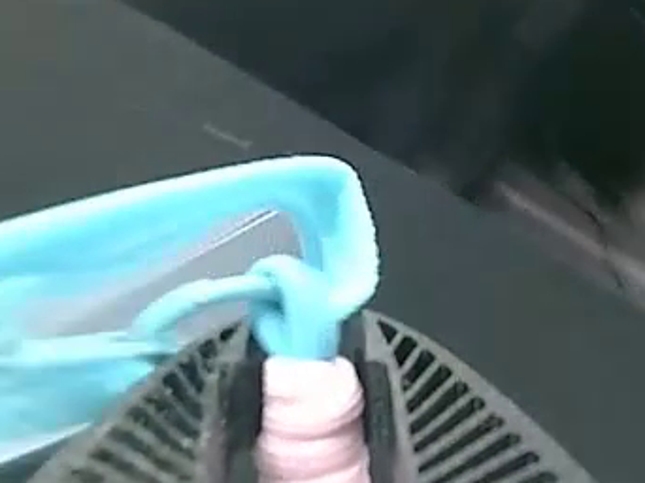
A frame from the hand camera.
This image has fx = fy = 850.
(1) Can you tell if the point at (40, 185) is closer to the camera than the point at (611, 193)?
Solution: yep
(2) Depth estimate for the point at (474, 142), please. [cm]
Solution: about 97.6cm
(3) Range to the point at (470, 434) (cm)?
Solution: about 10.3cm
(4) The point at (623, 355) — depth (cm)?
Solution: about 40.2cm
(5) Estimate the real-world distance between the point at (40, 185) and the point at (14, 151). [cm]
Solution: about 2.6cm
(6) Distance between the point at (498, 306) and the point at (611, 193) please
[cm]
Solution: about 136.9cm
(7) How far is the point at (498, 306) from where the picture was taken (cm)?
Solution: about 40.7cm
